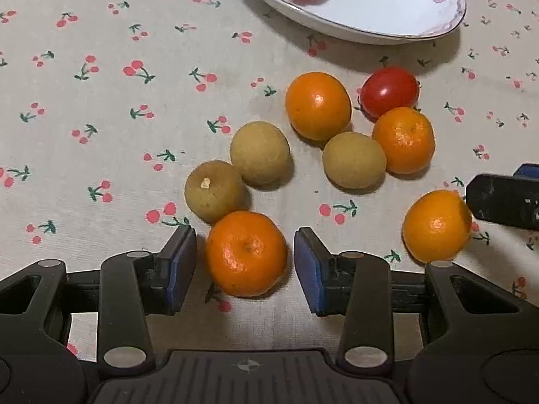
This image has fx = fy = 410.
To put a marker next to the orange located at (247, 253) on the side farthest from the round red tomato located at (390, 88), should it go on the right or left of the orange located at (247, 253) in the photo?
left
If a pan meant to centre the cherry-print cloth located at (47, 117) went the right way but far too far, which edge of the view would the cherry-print cloth located at (47, 117) drift toward, left or right?
right
If the photo were rotated 90 degrees clockwise, which would be further left: the round red tomato located at (390, 88) or the orange located at (247, 253)?
the orange
For a viewer looking at a mirror reflection of this photo, which item sits on the left-hand side, the orange located at (247, 253) or the round red tomato located at (390, 88)?
the round red tomato
